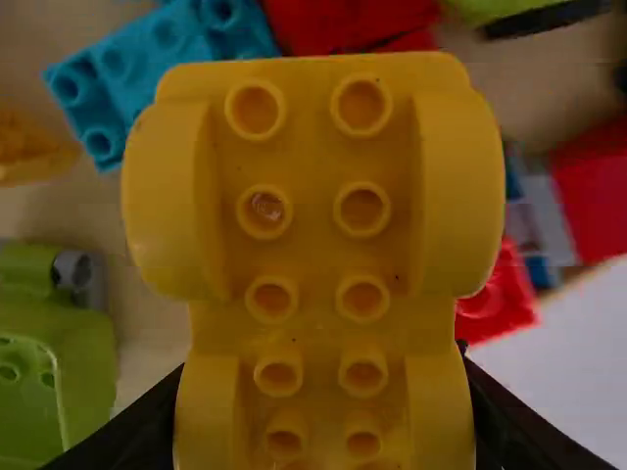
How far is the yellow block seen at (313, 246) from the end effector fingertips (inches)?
approximately 1.6 inches

